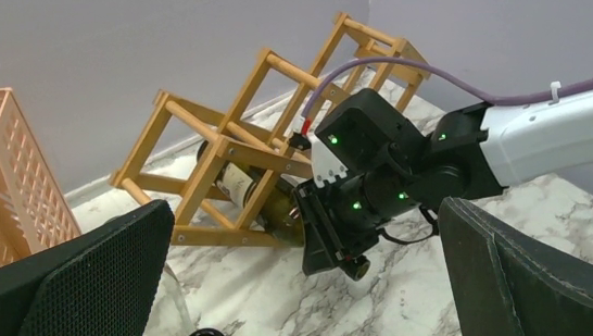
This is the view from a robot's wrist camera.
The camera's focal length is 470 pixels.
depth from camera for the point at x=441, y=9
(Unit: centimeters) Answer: 86.2 cm
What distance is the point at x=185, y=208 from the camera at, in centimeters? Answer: 51.3 cm
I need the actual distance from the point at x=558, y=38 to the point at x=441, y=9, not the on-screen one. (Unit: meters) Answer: 0.227 m
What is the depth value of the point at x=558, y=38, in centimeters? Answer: 71.5 cm
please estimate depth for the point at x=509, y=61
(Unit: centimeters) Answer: 79.9 cm
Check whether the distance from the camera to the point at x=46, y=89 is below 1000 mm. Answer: yes
